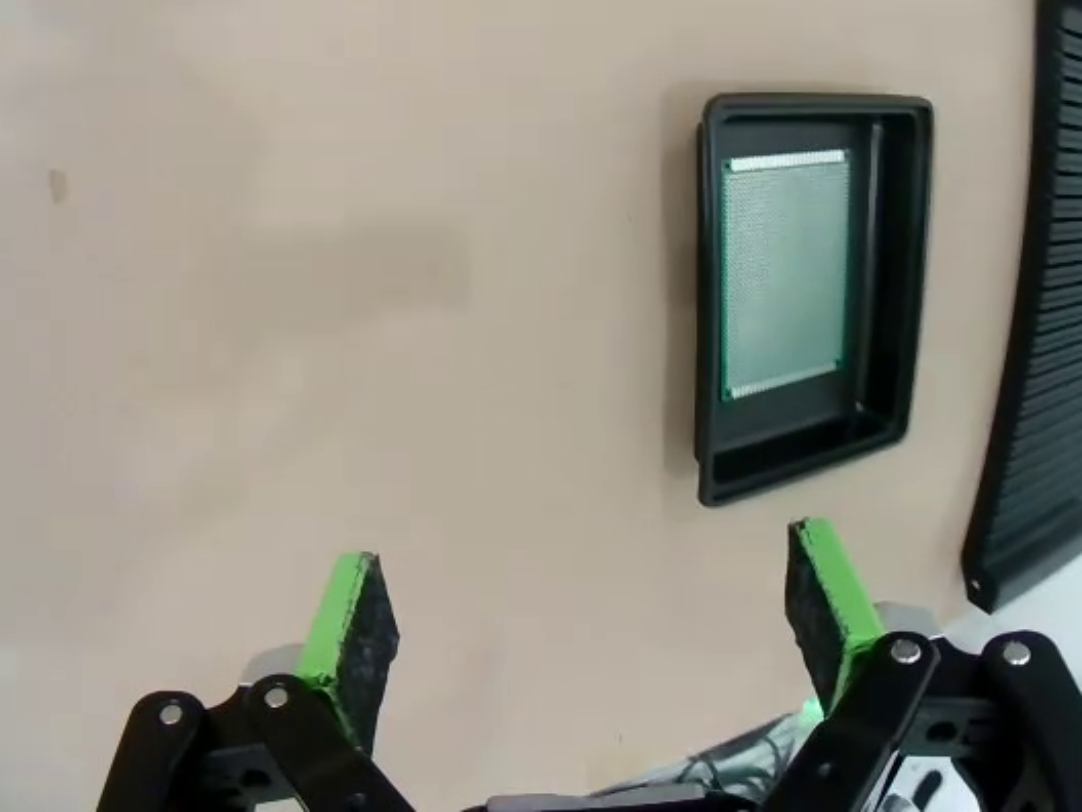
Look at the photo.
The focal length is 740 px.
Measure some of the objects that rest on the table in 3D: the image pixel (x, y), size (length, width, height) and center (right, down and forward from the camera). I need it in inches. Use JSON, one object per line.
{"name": "black plastic tray", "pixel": [742, 448], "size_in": [7.3, 5.8, 1.2], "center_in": [4.9, -2.1, 13.1]}

